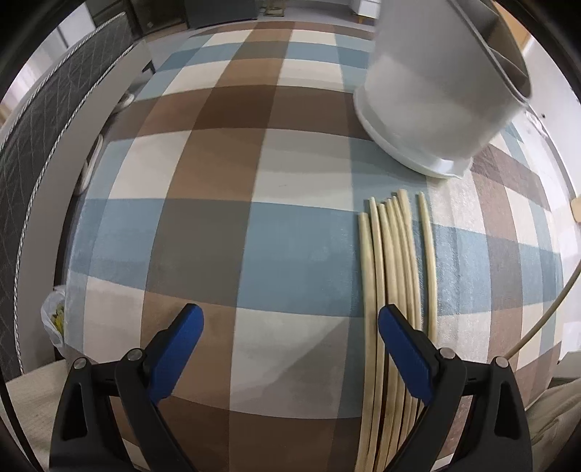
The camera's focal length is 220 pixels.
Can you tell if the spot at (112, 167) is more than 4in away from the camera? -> Yep.
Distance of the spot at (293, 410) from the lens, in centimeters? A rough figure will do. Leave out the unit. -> 10
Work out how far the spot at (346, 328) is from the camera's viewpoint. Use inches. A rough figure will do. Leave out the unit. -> 5
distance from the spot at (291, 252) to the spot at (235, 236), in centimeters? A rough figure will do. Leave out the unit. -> 3
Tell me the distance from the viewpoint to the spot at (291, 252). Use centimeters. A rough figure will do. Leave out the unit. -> 13
